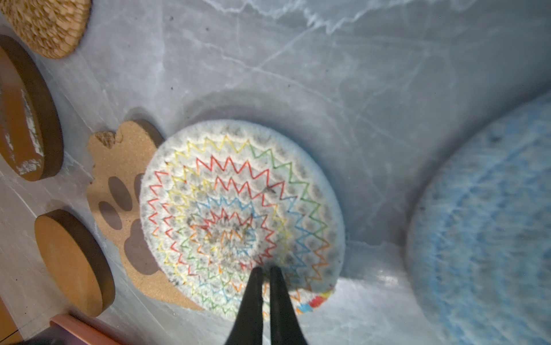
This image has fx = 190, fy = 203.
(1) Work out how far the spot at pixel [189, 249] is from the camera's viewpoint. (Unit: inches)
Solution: Along the camera's viewing axis, the spot at pixel [189, 249] is 4.1 in out.
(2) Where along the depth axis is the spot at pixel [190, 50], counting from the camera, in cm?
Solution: The distance from the camera to the spot at pixel [190, 50] is 8.9 cm.
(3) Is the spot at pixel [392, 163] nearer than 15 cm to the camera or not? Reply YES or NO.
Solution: YES.
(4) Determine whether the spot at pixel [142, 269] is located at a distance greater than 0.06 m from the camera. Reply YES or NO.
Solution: YES.
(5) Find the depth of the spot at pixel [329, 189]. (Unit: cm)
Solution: The spot at pixel [329, 189] is at a depth of 7.5 cm.
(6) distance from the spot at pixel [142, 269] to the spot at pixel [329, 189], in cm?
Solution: distance from the spot at pixel [142, 269] to the spot at pixel [329, 189] is roughly 15.0 cm
